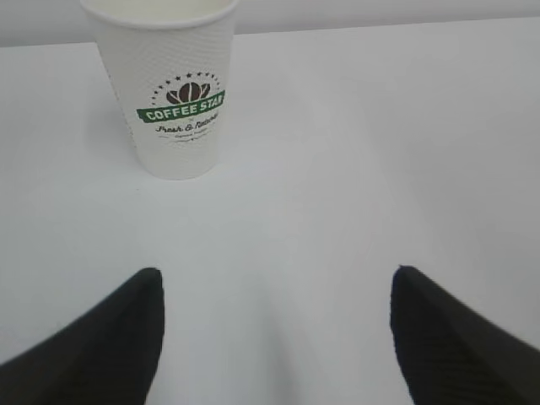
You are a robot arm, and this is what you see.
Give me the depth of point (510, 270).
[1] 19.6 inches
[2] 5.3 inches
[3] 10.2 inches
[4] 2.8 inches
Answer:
3
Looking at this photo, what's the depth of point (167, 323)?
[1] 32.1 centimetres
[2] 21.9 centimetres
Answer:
2
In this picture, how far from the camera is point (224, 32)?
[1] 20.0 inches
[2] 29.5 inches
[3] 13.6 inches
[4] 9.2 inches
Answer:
4
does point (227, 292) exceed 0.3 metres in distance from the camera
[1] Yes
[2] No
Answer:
2
